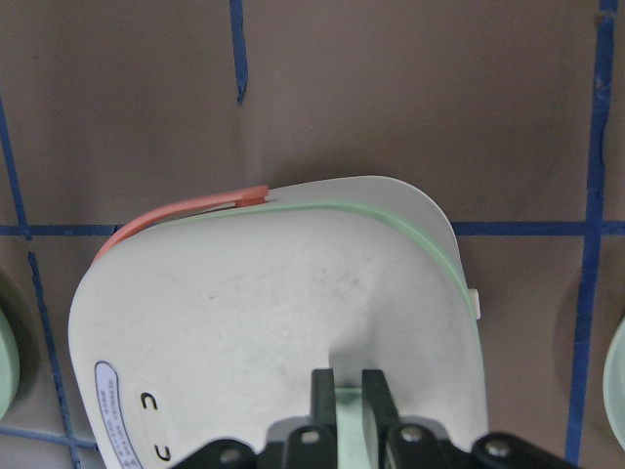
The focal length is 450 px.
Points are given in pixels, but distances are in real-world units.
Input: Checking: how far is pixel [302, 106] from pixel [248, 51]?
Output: about 2.3 inches
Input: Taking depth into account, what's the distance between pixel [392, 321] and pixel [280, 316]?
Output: about 1.6 inches
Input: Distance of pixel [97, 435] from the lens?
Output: about 8.4 inches
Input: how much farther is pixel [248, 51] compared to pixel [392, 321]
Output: about 6.9 inches
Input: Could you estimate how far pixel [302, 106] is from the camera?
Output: about 13.2 inches
